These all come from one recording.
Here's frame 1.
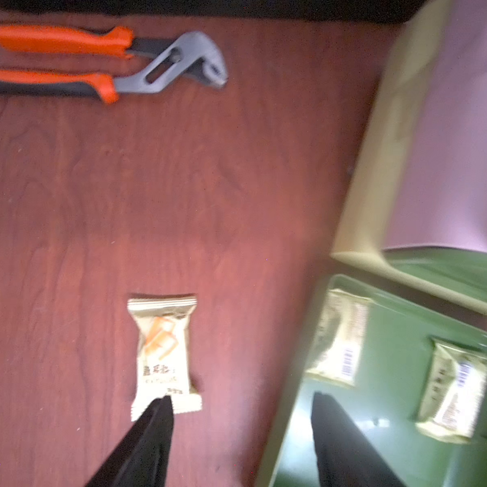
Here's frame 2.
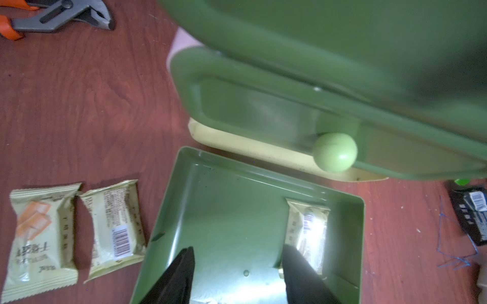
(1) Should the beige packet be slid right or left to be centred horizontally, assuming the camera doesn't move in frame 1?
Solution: Left
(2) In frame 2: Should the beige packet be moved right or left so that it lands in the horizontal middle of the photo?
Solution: Right
